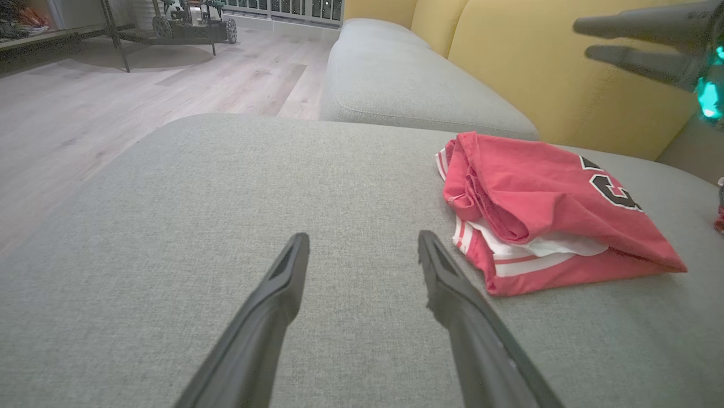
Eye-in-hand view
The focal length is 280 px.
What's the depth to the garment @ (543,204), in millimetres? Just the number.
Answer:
224
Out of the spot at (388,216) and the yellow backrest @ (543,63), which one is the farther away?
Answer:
yellow backrest @ (543,63)
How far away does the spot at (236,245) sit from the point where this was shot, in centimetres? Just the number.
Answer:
22.5
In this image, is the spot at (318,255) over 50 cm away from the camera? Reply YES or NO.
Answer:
NO
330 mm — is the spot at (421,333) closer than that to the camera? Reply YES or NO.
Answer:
YES
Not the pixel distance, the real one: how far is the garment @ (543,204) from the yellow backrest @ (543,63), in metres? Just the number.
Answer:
0.764
